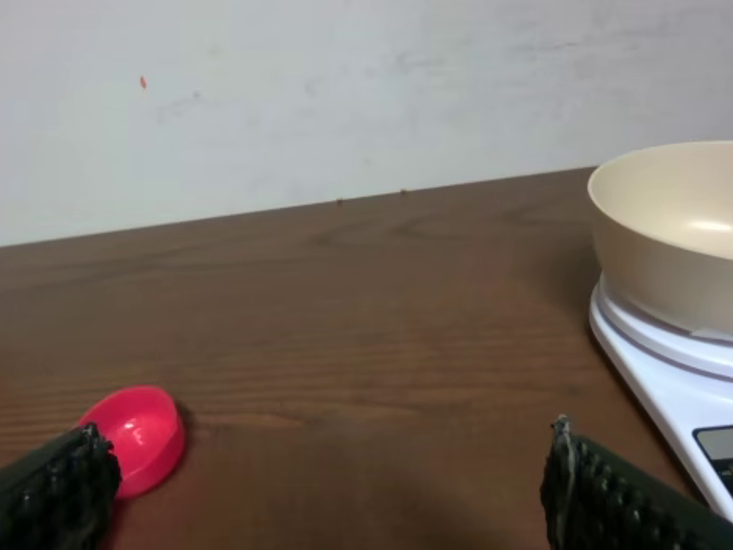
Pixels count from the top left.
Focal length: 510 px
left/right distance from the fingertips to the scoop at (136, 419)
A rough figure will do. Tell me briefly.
Estimate: 12 cm left.
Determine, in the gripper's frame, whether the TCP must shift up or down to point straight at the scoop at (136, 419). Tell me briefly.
You'd move down.
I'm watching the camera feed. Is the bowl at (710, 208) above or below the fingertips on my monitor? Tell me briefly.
The bowl at (710, 208) appears above the fingertips in the camera image.
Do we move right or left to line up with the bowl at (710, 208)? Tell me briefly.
Right, that's it.
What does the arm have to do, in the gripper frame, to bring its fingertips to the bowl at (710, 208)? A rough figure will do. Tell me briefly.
Shift 26 cm right, 4 cm down and 27 cm forward.
